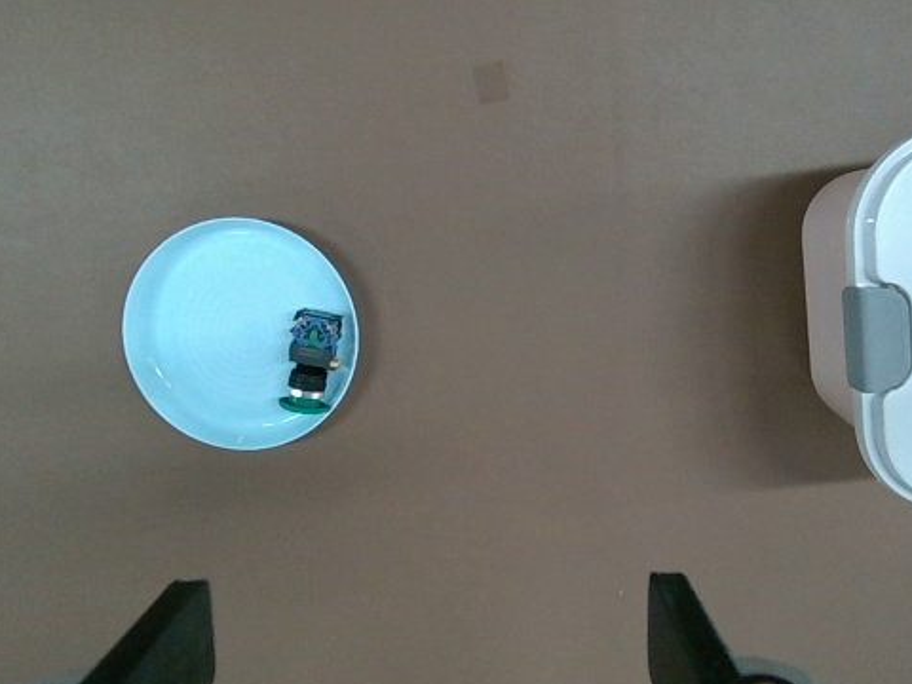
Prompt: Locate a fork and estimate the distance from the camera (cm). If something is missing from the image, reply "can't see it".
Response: can't see it

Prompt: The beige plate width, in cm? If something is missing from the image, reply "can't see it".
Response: can't see it

